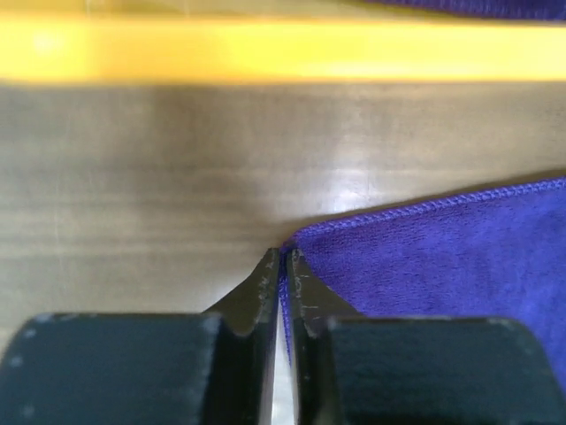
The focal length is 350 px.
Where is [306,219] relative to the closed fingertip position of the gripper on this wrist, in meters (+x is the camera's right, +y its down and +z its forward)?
(0.011, -0.014, 0.003)

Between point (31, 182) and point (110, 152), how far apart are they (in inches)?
1.27

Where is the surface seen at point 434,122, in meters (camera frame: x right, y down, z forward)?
(0.066, -0.039, 0.150)

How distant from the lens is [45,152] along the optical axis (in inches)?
5.06

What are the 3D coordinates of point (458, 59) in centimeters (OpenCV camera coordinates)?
(4.1, -3.5, 8.0)

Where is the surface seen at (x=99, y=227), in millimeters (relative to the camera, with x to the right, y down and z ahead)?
(-75, 6, 139)

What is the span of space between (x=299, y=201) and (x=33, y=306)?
121 mm

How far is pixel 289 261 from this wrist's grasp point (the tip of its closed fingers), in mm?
24

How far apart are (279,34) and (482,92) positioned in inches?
4.62

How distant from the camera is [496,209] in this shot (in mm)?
162

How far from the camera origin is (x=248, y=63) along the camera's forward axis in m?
0.07

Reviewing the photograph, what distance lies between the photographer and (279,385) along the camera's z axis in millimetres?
102

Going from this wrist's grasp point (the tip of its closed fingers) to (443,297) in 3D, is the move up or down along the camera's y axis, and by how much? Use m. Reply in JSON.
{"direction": "down", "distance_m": 0.025}

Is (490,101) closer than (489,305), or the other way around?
(490,101)

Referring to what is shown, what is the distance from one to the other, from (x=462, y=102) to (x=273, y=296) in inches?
4.76

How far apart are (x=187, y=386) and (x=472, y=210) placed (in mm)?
163

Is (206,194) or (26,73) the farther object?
(206,194)

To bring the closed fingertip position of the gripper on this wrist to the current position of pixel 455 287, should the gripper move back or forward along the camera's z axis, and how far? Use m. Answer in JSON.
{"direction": "forward", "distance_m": 0.021}

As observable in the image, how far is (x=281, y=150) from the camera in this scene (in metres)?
0.14

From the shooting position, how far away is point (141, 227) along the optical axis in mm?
142

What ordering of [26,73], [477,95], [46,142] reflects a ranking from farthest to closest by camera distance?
[477,95] > [46,142] > [26,73]

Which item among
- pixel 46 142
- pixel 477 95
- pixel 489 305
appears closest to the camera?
pixel 46 142

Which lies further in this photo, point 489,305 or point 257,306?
point 489,305

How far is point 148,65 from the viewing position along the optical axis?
0.07 meters

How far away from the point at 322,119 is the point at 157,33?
0.272 ft

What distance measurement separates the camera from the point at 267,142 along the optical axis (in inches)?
5.55

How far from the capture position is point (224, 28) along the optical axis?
0.234 feet
